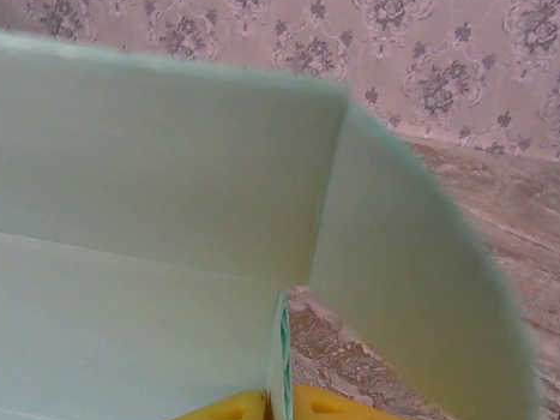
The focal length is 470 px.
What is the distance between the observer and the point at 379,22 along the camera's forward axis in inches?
14.90

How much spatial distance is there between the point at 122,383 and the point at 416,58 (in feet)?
1.152

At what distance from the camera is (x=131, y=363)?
11.9 cm

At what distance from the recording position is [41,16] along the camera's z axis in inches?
16.78

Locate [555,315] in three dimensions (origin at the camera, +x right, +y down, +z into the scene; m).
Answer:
(0.159, 0.061, 0.268)

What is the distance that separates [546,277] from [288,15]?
0.899ft

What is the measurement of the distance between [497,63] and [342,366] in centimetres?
28.5

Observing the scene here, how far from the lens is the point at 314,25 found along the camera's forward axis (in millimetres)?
390

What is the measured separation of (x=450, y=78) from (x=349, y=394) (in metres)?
0.286

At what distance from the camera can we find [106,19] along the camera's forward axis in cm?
41.9

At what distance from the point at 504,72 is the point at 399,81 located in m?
0.082

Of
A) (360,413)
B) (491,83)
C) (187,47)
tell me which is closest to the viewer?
(360,413)

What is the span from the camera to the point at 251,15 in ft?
1.292

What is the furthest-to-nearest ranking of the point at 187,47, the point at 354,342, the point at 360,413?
the point at 187,47 > the point at 354,342 > the point at 360,413

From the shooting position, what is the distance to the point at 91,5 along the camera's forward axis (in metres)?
0.412

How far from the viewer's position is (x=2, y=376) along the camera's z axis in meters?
0.138

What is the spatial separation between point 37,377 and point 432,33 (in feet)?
1.185

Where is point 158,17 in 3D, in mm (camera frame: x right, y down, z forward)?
(-105, -166, 409)

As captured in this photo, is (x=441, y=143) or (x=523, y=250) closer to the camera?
(x=523, y=250)

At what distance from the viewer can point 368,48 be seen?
393mm

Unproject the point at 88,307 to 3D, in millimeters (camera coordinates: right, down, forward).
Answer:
(-44, 23, 106)

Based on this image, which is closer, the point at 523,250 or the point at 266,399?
the point at 266,399

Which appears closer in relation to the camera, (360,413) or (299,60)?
(360,413)
